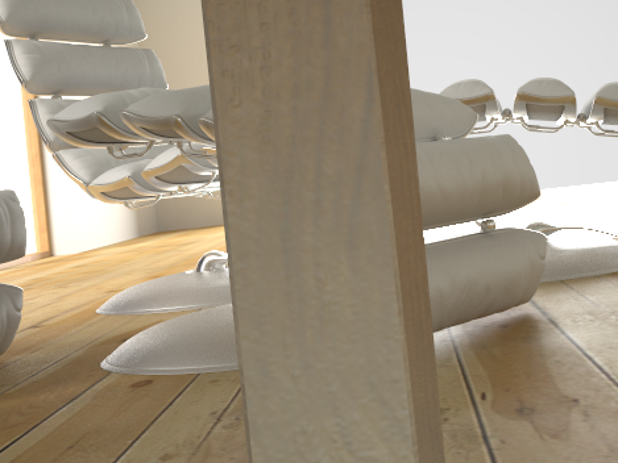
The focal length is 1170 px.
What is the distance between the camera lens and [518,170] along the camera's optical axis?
6.13ft

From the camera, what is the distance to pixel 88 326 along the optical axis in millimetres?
2566

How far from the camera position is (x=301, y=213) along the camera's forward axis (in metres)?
0.28

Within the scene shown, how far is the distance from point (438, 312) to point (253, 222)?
1410mm

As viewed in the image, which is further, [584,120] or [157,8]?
[157,8]

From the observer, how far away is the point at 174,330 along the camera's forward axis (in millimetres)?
1882

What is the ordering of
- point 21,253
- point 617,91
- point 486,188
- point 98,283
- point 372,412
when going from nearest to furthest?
point 372,412 → point 486,188 → point 21,253 → point 617,91 → point 98,283

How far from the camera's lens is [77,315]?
113 inches

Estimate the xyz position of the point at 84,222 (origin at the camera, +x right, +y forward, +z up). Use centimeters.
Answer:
(-121, 658, 5)

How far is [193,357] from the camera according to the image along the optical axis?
1770 millimetres

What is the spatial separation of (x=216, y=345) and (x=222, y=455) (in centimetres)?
59

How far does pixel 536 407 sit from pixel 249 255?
99 cm

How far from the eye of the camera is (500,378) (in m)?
1.40

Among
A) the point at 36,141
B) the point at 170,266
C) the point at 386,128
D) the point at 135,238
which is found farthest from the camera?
the point at 135,238

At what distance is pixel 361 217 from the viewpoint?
0.91 ft

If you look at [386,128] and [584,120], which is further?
[584,120]

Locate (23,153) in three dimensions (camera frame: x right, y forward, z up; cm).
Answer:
(-144, 610, 41)

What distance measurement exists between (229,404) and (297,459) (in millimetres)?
1193

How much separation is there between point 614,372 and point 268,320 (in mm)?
1132

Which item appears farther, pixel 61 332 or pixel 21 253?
pixel 61 332

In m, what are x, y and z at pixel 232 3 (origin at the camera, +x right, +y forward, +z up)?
(-0.02, 0.28, 0.05)

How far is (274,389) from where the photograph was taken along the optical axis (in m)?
0.28

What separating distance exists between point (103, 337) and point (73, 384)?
0.56 meters
